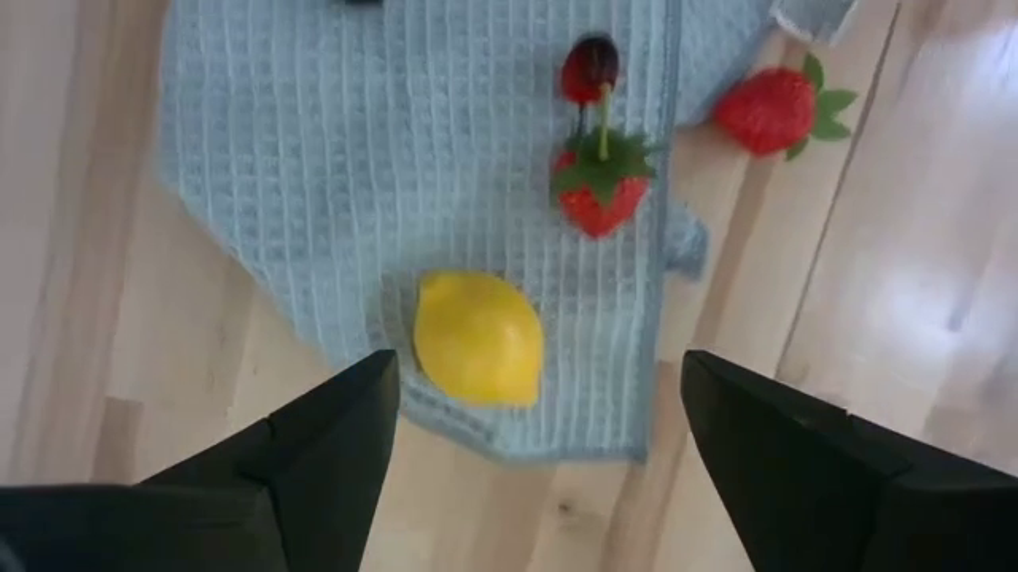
To crop away whatever lies beyond the yellow lemon, on the side opposite the red berry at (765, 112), which edge of the image would you trim, left or right?
left
Dragging the red berry to the right in the image: toward the centre or away from the centre?
away from the centre
After turning the picture upside down, would the yellow lemon end up nearer the top edge than the red berry?
yes
Suppose the picture is drawn on a screen starting at its bottom row. Which shows up first, the red berry or the yellow lemon?
the yellow lemon
